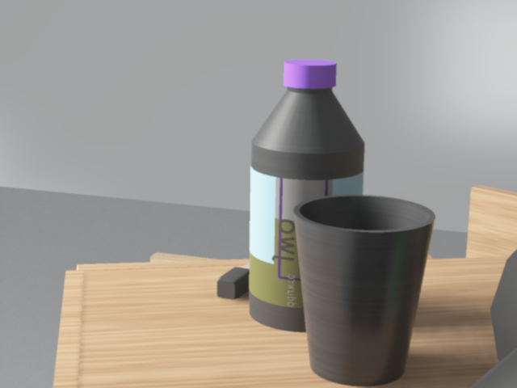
Of the plug located at <233, 283> and the cup located at <361, 284>, the more distant from the viewpoint is the plug.
The spot at pixel <342, 115> lies at roughly 21.9 in from the camera.
Measured in 3D, the distance from the bottle located at <291, 175> to the cup located at <361, 284> is 3.7 in.
From the viewpoint of this photo, the spot at pixel <282, 133> is 21.5 in away.
In this image, the depth of the bottle located at <291, 175> is roughly 21.3 in.
Out of the spot at pixel <212, 250> and the spot at pixel <295, 147>, the one further from the camera is the spot at pixel <212, 250>.
